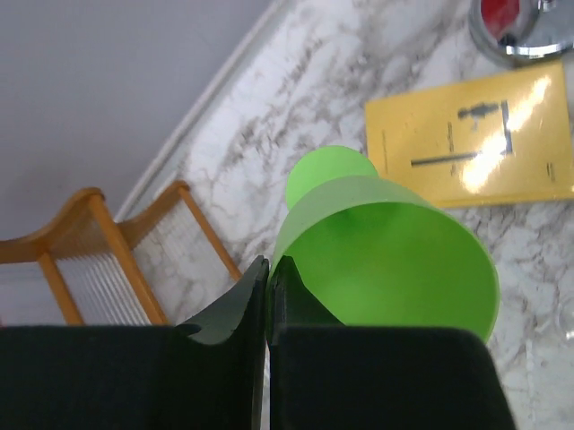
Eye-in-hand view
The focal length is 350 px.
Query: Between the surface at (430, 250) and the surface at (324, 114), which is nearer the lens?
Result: The surface at (430, 250) is closer to the camera.
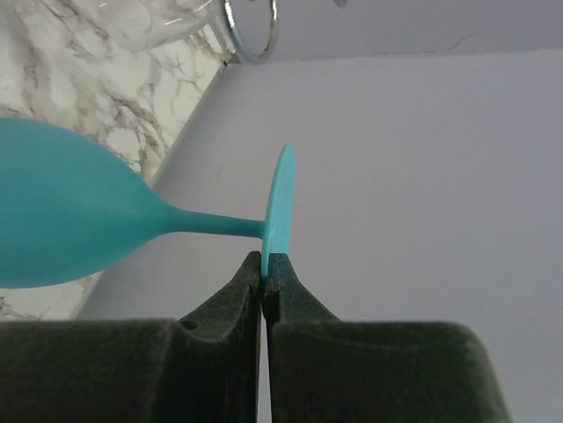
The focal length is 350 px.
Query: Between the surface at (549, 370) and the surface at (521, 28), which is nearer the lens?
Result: The surface at (549, 370) is closer to the camera.
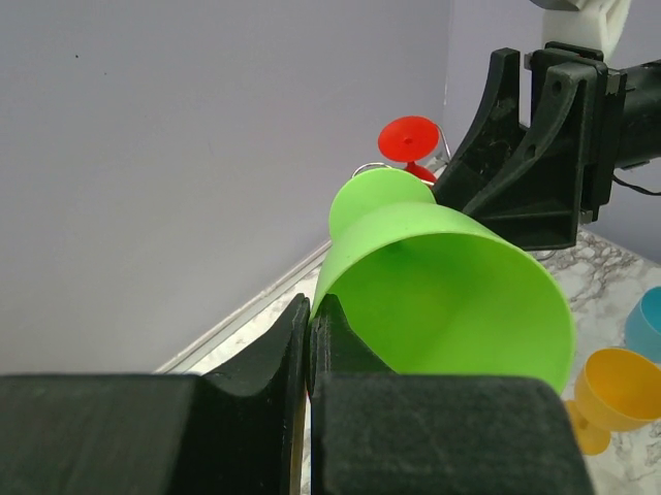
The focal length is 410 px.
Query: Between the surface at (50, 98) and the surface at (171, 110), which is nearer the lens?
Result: The surface at (50, 98) is closer to the camera.
